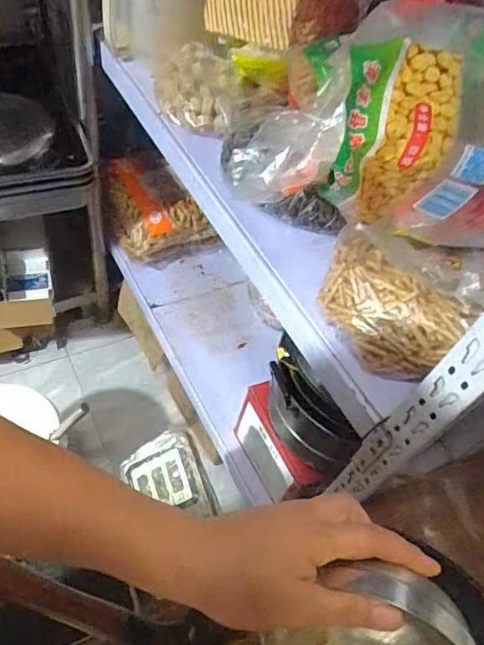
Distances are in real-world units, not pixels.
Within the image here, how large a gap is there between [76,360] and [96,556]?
4.707 feet

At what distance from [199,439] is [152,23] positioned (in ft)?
3.360

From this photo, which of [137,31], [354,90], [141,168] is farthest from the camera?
[141,168]

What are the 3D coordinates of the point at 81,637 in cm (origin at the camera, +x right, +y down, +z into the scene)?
(-18.7, 36.8, 52.8)

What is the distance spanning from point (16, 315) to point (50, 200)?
17.66 inches

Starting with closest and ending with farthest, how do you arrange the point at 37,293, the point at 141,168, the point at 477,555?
the point at 477,555 → the point at 141,168 → the point at 37,293

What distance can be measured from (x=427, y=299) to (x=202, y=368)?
794 mm

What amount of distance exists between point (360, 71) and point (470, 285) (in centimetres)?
24.8

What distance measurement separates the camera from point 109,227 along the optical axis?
1.498m

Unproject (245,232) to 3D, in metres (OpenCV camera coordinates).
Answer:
(0.000, -0.142, 0.862)

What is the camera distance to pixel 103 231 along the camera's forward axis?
1523 millimetres

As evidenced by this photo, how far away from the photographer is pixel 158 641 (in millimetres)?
538

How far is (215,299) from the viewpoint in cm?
144.1

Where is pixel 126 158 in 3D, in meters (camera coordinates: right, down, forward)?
(-0.320, -0.430, 1.396)

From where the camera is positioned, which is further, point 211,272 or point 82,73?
point 211,272

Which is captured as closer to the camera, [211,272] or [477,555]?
[477,555]

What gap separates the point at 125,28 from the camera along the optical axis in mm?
1074

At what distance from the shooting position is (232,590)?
0.940 ft

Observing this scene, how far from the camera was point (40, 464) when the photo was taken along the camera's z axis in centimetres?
30.6

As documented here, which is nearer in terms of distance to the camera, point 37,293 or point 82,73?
point 82,73

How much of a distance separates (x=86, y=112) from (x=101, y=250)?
41.8cm

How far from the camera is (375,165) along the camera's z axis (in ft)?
1.705

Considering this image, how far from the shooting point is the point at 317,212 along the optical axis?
2.599 feet
